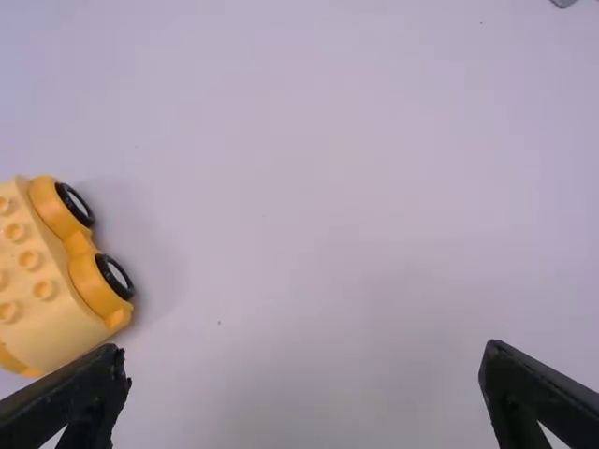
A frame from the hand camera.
**distance left right from fingers to the black wheel near column 115, row 276?
Options: left by 0.093 metres | right by 0.093 metres**
left by 0.093 metres

